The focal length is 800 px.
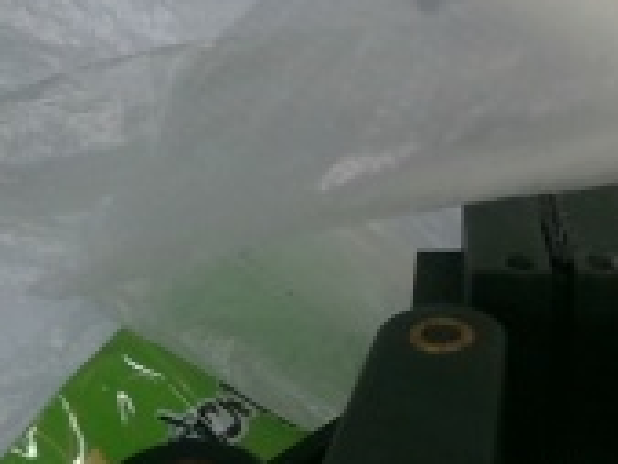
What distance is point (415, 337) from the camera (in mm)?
74

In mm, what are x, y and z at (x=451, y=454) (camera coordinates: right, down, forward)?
(11, 16, 59)

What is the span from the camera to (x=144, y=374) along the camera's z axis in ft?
0.337

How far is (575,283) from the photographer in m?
0.077

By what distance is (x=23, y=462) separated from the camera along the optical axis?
12.6cm

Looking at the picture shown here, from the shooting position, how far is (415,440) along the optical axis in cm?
6.1

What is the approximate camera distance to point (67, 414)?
0.123 metres

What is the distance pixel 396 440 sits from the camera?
0.201ft

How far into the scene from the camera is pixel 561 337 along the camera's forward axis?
0.080m

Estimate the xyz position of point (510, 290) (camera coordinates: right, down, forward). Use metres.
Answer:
(0.020, 0.006, 0.079)

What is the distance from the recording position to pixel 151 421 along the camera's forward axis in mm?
101
